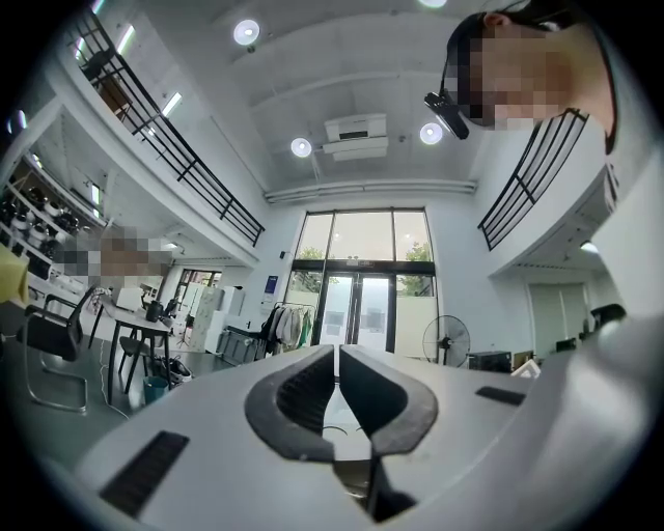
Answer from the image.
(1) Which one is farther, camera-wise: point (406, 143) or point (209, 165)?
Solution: Point (406, 143).
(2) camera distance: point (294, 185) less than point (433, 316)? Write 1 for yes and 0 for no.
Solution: 0
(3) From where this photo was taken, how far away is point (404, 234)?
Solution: 3.61m.
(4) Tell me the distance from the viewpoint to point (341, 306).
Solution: 3.28m.
